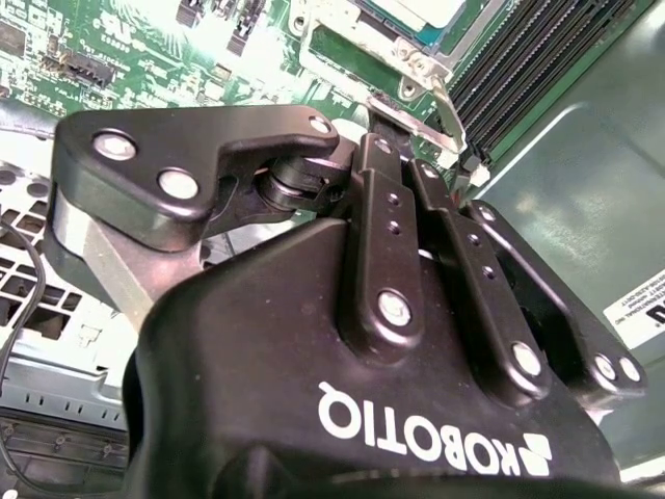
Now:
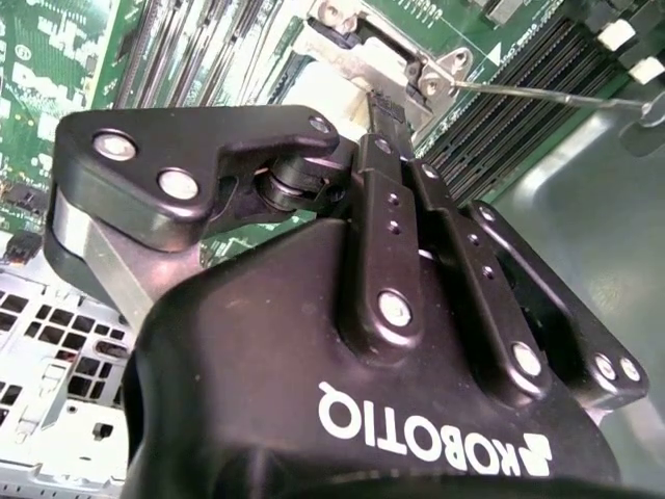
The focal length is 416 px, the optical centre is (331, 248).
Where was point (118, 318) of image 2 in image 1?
hidden
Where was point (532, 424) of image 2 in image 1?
on the gripper
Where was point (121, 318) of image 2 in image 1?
hidden
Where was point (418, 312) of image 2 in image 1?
on the gripper
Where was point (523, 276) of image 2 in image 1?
on the gripper
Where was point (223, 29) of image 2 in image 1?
out of view
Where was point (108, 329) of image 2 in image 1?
hidden
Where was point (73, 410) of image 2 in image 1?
hidden
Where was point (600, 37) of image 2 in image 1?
out of view
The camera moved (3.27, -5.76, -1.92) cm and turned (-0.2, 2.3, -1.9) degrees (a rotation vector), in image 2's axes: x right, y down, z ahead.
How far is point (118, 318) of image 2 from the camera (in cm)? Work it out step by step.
Same point in image 1: hidden, so can't triangulate
Depth ≈ 28.2 cm
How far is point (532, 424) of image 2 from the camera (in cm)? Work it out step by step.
Same point in image 1: it moves with the camera, so can't triangulate
Depth ≈ 6.6 cm
